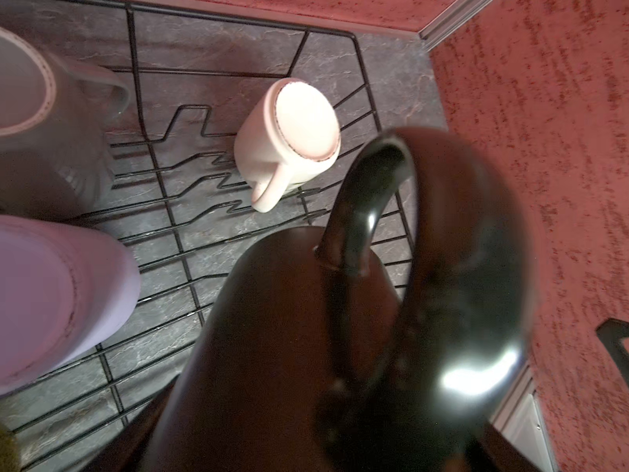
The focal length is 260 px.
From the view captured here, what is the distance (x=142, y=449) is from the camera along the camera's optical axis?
0.062 metres

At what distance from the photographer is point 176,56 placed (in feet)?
0.918

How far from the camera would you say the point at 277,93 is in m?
0.219

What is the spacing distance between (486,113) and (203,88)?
1.837 ft

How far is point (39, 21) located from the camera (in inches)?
8.64

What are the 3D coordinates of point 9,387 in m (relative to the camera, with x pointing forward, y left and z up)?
(0.090, 0.109, -0.050)

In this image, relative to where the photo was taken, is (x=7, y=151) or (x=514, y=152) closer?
(x=7, y=151)

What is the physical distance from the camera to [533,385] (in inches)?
25.31

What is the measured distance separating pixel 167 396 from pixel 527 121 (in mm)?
677

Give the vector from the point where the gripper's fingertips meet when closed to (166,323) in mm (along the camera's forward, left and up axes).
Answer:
(152, 136, -27)

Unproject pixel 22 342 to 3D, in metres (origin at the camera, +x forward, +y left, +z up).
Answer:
(0.092, 0.106, -0.036)

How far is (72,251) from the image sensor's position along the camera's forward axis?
0.104 meters

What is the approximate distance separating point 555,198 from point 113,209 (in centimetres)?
70.1

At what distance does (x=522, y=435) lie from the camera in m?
0.589

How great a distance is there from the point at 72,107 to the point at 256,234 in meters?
0.191

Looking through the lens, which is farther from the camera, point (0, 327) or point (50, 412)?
point (50, 412)

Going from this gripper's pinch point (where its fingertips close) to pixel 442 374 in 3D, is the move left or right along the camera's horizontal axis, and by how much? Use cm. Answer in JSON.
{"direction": "right", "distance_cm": 2.3}

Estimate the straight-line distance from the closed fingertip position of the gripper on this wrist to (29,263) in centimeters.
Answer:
11.0

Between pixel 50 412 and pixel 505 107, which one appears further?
pixel 505 107

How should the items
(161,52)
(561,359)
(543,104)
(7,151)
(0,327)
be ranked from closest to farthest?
(0,327) < (7,151) < (161,52) < (543,104) < (561,359)

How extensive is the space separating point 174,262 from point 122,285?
9.5cm

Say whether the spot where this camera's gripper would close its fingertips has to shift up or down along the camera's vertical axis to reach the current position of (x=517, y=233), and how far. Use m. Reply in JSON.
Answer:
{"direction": "up", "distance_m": 0.051}

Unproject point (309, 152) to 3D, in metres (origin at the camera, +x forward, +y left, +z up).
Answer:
(0.230, 0.005, 0.067)

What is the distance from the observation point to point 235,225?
0.295 m

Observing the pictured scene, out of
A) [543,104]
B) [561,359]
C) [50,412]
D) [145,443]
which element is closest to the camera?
[145,443]

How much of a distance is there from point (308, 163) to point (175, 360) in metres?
0.212

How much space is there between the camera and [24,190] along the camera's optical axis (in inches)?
5.64
